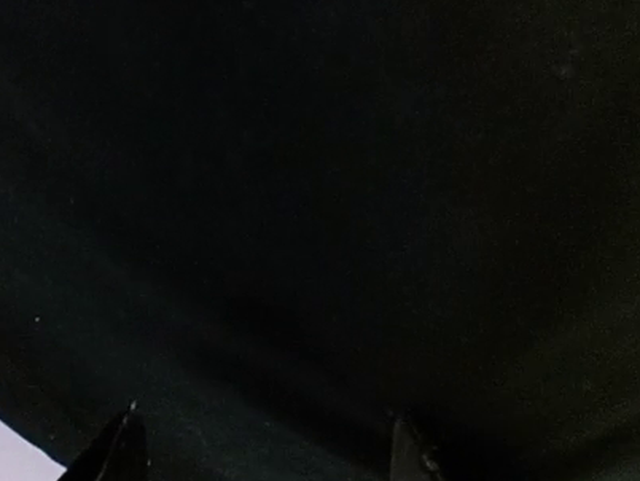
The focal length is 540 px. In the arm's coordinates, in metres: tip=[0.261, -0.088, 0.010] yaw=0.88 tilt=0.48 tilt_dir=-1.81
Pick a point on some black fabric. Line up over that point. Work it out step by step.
Black fabric: pixel (279, 117)
Going straight down, the gripper lands at: (287, 404)
Error right in the picture ~ -0.004 m
Error up in the picture ~ 0.061 m
Picture right, in the arm's axes = (cos(yaw), sin(yaw)) = (cos(0.88), sin(0.88)) = (0.637, 0.771)
Picture up, in the arm's axes = (-sin(yaw), cos(yaw)) = (-0.771, 0.637)
Move = error right * picture right + error up * picture up = -0.004 * (0.637, 0.771) + 0.061 * (-0.771, 0.637) = (-0.050, 0.036) m
New position = tip + move = (0.261, -0.088) + (-0.050, 0.036) = (0.211, -0.052) m
Distance to move = sqrt((-0.050)**2 + 0.036**2) = 0.062 m
Lined up already (within 0.02 m)? 0.062 >= 0.02, so no
